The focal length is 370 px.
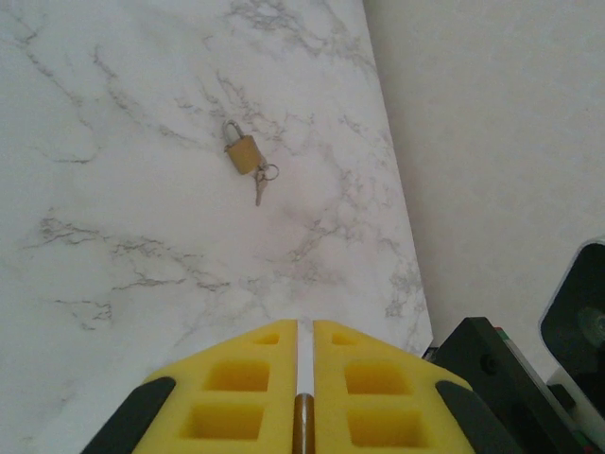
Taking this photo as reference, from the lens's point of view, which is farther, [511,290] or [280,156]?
[511,290]

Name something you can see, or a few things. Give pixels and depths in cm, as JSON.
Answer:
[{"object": "key", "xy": [260, 185], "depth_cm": 31.5}, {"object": "brass padlock", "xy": [243, 150], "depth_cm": 29.3}]

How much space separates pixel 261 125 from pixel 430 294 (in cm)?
49.8

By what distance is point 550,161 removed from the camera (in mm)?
568

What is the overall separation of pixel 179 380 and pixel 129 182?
0.586ft

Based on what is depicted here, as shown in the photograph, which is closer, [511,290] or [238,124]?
[238,124]

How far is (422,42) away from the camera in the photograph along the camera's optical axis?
2.120 feet

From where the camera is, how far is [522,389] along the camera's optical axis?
0.109m

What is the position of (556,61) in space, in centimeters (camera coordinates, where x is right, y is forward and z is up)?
(38.3, 55.0, 24.7)

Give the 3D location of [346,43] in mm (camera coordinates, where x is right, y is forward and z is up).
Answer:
(67, 544, 268)

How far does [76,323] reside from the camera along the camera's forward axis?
0.178 metres

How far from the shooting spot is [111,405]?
0.607 ft

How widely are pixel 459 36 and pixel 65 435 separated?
2.341 feet

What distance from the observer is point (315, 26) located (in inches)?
18.25

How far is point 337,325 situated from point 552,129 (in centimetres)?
63.0

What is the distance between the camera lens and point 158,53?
0.250 m

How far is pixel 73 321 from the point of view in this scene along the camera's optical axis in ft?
0.582
